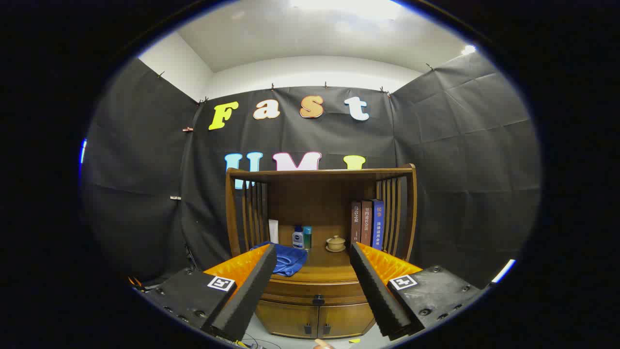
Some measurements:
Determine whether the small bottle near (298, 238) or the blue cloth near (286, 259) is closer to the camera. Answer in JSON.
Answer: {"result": "blue cloth"}
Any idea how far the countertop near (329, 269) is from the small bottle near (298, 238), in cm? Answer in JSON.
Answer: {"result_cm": 24.6}
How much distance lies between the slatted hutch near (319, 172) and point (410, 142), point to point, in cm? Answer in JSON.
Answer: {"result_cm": 104.6}
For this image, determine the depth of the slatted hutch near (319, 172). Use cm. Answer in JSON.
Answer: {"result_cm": 41.3}
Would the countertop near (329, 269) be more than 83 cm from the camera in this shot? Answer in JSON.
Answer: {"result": false}
